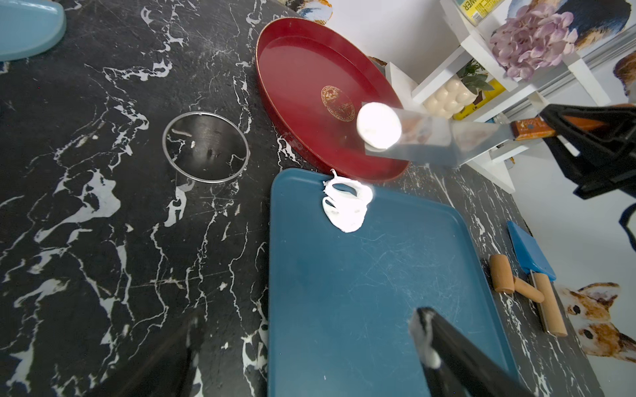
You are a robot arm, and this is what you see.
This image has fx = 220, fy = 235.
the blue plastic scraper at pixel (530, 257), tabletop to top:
2.6 cm
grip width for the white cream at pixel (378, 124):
5.9 cm
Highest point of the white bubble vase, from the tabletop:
9.1 cm
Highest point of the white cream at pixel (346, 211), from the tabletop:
1.8 cm
